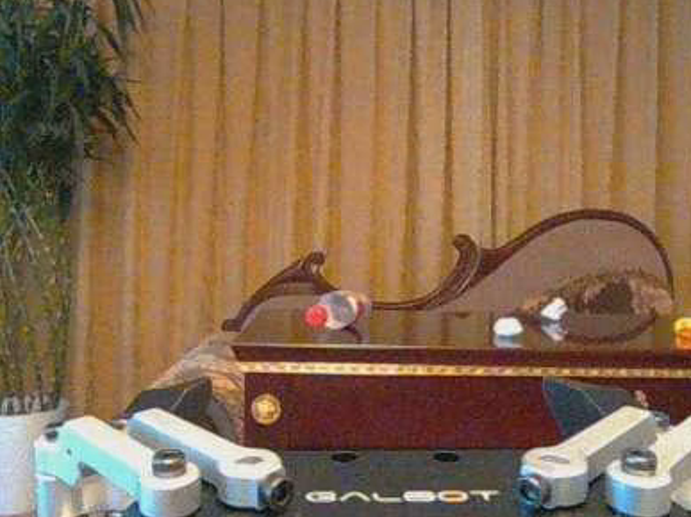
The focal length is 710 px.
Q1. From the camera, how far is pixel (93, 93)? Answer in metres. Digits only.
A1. 2.46

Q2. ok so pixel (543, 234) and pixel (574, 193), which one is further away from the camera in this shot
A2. pixel (574, 193)

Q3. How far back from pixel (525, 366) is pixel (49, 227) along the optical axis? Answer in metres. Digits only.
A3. 1.45

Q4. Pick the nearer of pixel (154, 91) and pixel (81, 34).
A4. pixel (81, 34)

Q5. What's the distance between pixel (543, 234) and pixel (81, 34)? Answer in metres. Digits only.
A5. 1.86

